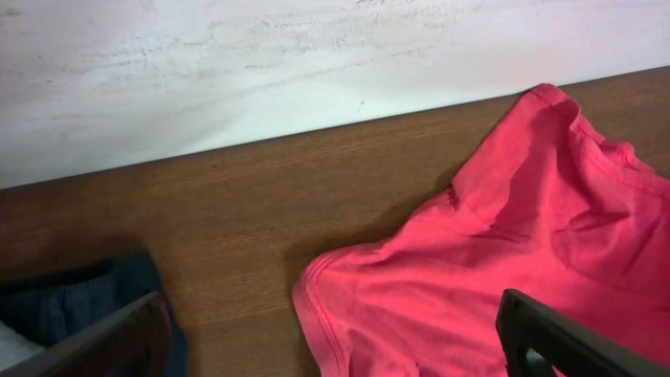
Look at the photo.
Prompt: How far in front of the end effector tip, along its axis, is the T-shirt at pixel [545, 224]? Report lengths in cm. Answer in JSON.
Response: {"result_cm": 17.5}

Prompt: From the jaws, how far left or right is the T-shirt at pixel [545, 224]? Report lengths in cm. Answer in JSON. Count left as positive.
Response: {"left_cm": -18.0}

